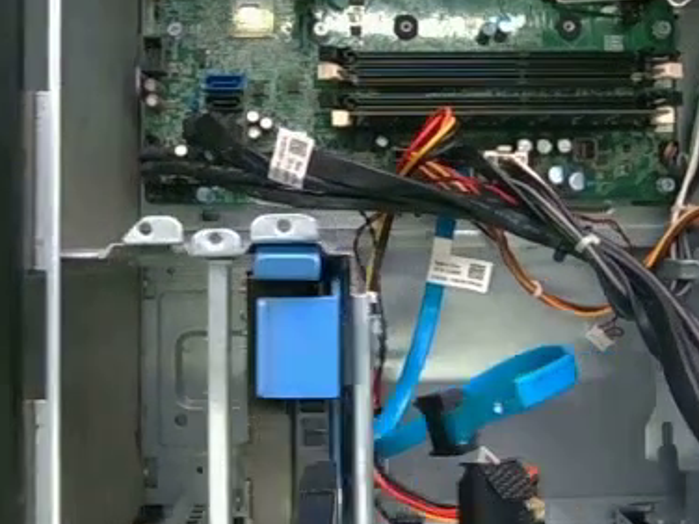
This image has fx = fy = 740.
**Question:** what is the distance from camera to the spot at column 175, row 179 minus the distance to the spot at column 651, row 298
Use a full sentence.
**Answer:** The distance from the camera to the spot at column 175, row 179 exceeds that to the spot at column 651, row 298 by 6.7 cm.

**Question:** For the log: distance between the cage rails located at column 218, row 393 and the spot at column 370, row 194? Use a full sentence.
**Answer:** Measured in 3D, the distance from the cage rails located at column 218, row 393 to the spot at column 370, row 194 is 9.8 cm.

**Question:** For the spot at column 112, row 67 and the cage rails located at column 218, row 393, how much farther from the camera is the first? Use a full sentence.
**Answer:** Behind the cage rails located at column 218, row 393, at a greater camera distance, sits the spot at column 112, row 67, by 8.9 cm.

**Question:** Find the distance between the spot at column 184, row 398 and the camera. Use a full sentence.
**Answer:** In camera coordinates, the spot at column 184, row 398 has a depth of 34.9 cm.

